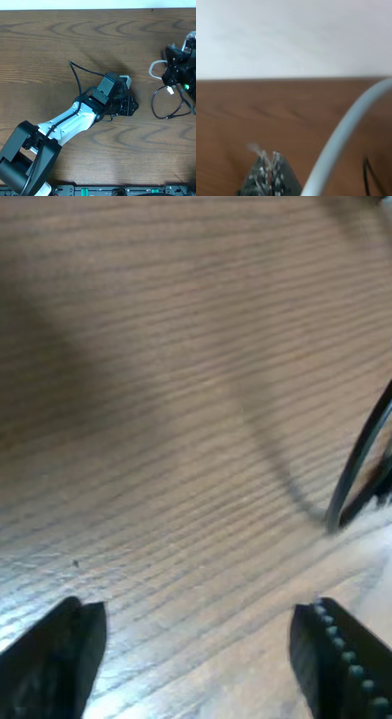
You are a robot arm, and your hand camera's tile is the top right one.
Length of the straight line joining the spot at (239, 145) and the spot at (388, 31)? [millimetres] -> 388 millimetres
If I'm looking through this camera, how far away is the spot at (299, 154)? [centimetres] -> 46.7 centimetres
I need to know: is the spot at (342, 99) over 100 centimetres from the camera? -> Nope
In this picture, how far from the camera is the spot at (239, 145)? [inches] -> 20.1 inches
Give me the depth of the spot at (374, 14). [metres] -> 0.442 metres
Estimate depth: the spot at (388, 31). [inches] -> 18.1 inches
